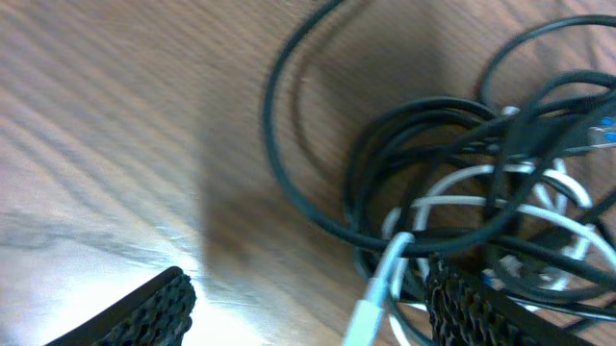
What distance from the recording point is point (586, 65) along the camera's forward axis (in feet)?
0.567

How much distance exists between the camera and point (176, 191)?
0.441 ft

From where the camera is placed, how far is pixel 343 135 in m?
0.148

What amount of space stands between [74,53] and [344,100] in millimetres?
118

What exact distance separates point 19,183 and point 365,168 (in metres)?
0.145

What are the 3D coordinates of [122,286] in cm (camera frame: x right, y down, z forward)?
(-7.8, 4.7, 12.9)

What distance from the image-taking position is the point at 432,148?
151mm

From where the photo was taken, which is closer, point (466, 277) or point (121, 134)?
point (466, 277)

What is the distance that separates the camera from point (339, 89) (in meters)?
0.148

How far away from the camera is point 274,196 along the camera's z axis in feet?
0.463

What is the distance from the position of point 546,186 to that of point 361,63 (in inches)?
4.44

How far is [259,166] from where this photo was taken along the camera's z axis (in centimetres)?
14.1

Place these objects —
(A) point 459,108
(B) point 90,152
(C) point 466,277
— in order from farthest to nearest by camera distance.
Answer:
(A) point 459,108, (B) point 90,152, (C) point 466,277

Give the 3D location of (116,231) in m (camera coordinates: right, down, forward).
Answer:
(-0.081, 0.024, 0.130)

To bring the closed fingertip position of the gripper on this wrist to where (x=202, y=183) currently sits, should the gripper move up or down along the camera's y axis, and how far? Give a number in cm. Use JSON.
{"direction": "up", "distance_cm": 3.0}

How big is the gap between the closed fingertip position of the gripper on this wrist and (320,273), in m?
0.049

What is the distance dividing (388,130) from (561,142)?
0.226 ft

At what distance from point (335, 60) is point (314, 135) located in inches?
1.51

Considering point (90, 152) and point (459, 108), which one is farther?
point (459, 108)

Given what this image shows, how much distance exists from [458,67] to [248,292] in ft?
0.493

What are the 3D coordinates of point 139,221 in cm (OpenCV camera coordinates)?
(-7.2, 2.0, 13.1)

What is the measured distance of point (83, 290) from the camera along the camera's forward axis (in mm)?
126

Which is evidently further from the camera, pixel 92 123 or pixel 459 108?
pixel 459 108

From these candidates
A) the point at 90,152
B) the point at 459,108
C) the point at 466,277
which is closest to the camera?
the point at 466,277

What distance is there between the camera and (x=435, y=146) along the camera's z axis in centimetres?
15.2

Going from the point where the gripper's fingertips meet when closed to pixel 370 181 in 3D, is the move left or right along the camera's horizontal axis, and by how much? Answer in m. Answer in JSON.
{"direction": "right", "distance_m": 0.028}

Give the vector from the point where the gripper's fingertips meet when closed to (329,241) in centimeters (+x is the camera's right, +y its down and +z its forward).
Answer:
(1.0, -0.2, 4.9)
